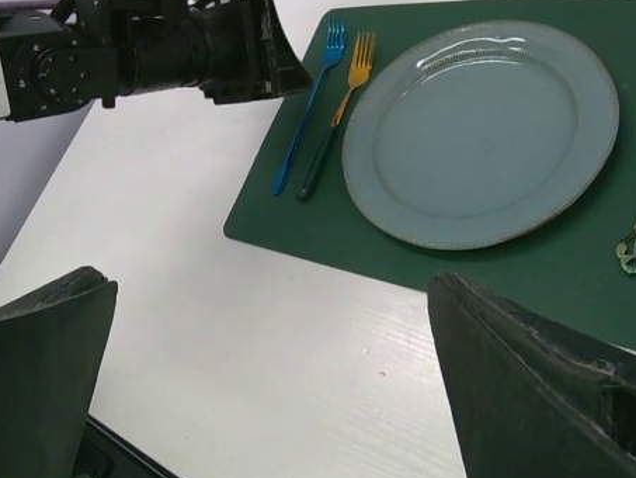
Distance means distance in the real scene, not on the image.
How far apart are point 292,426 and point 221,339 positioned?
0.365 feet

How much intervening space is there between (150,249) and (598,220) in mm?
435

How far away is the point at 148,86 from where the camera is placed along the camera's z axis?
407 millimetres

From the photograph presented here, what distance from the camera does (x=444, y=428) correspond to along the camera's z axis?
1.290 feet

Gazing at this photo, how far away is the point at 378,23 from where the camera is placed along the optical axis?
0.590 m

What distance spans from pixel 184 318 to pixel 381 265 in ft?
0.675

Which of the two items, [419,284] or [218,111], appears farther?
[218,111]

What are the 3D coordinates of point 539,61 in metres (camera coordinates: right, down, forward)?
(0.186, -0.150, 0.468)

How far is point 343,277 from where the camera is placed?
1.570ft

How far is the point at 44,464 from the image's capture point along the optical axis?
0.346ft

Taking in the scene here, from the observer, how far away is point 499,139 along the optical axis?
460 mm

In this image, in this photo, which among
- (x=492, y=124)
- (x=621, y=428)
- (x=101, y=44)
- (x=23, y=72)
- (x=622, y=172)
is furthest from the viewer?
(x=492, y=124)

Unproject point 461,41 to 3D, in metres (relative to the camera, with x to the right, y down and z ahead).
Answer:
(0.132, -0.182, 0.509)

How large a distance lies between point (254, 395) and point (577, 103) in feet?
1.149

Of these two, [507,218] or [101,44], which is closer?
[101,44]

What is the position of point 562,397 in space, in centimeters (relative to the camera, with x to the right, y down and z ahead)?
(3.6, 2.3, 8.4)

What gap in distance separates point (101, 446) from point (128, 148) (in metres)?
0.372

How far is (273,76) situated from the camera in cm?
46.8

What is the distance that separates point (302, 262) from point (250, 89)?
0.527 feet

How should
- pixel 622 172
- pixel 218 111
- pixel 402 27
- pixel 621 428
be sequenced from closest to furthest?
pixel 621 428, pixel 622 172, pixel 402 27, pixel 218 111

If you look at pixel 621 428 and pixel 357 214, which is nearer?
pixel 621 428

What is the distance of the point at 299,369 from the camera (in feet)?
1.514

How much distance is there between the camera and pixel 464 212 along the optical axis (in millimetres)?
445
